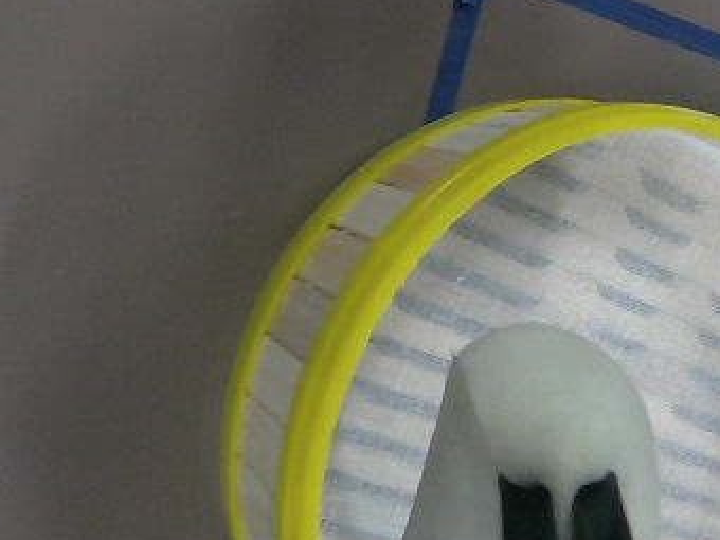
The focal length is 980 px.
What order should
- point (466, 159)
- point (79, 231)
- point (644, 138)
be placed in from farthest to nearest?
point (644, 138)
point (79, 231)
point (466, 159)

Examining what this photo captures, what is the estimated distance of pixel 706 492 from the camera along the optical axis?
358 millimetres

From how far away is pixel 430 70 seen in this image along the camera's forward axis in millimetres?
314

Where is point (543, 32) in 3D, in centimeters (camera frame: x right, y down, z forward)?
(6.2, -8.1, 32.7)

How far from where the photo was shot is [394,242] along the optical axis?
25.4 centimetres

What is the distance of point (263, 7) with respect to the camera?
290 millimetres

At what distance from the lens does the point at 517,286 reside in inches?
12.36

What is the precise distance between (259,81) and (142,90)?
33 millimetres

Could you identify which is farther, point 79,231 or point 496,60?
point 496,60

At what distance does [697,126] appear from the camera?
0.933ft

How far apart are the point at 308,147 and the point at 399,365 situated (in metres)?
0.072

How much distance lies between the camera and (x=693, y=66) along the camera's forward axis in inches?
13.92

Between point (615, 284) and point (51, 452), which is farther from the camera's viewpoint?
point (615, 284)

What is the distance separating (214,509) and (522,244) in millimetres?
125

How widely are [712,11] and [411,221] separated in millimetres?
176

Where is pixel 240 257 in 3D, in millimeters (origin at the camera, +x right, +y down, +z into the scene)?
(-36, -4, 303)

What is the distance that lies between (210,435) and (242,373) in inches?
0.94

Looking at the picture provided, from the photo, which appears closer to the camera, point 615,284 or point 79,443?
point 79,443

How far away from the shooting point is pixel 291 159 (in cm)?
30.2

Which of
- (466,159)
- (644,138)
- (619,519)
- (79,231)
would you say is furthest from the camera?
(644,138)

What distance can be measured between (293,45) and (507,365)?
0.521ft

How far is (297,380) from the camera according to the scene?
0.261m

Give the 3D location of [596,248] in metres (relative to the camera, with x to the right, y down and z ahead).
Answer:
(0.079, -0.007, 0.322)
